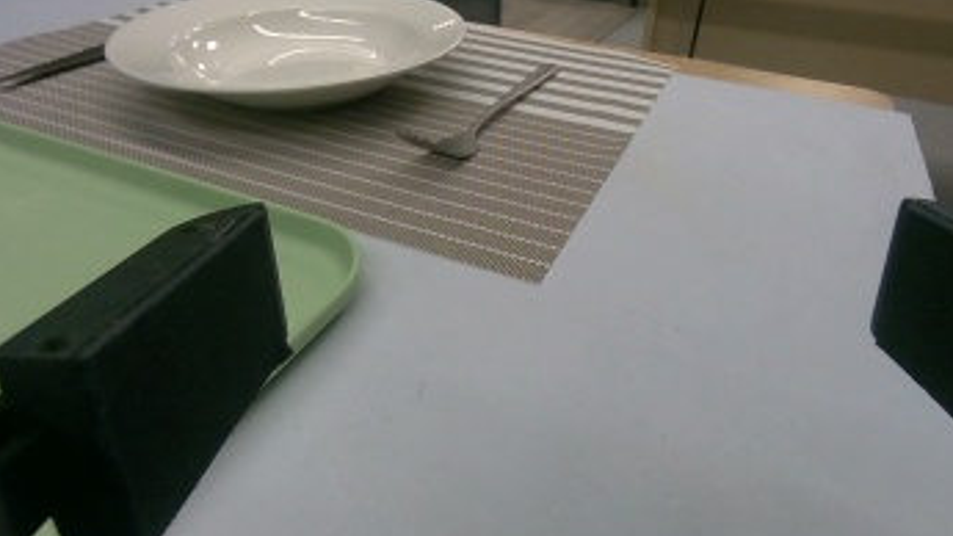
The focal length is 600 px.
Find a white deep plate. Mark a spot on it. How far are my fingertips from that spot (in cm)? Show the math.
Where the fingertips would meet: pixel (582, 269), depth ~ 11.2 cm
White deep plate: pixel (274, 48), depth ~ 42.7 cm
Forward = object depth - fingertip depth = 42.7 - 11.2 = 31.5 cm
Right of the fingertips ~ -19.4 cm
Down from the fingertips ~ -13.9 cm
Distance = sqrt(forward**2 + right**2 + down**2) = sqrt(31.5**2 + (-19.4)**2 + (-13.9)**2) = 39.5 cm
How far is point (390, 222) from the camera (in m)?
0.273
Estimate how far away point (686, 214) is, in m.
0.290
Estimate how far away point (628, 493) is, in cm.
16.9
